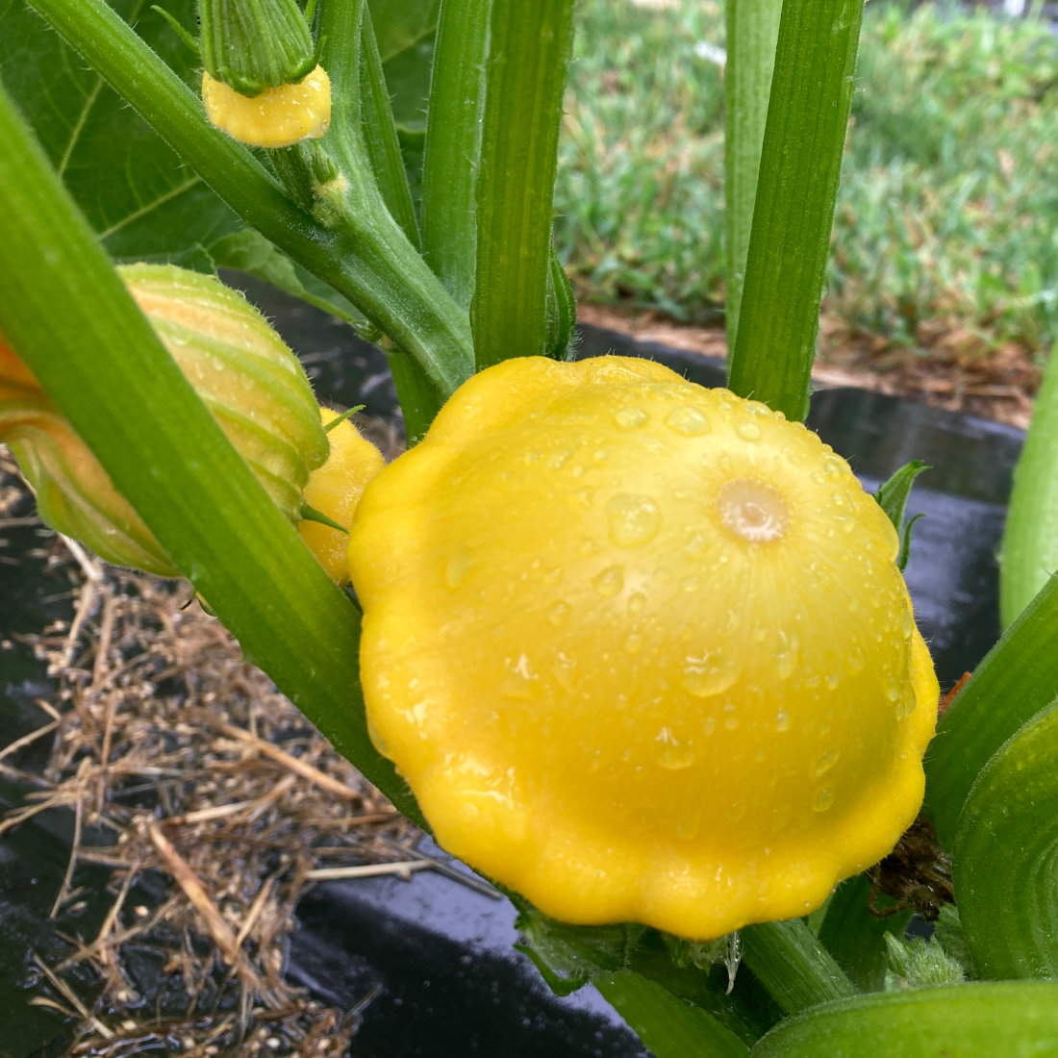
What depth would a depth sensor at the camera report for the young squash fruit at pixel (642, 648)? No need to be exact. Answer in a sentence. Answer: It's roughly 11 inches from the lens.
What's the minimum gripper opening that fits around the young squash fruit at pixel (642, 648)? No need to be exact. Tell me briefly. Answer: Looks like 4 inches.
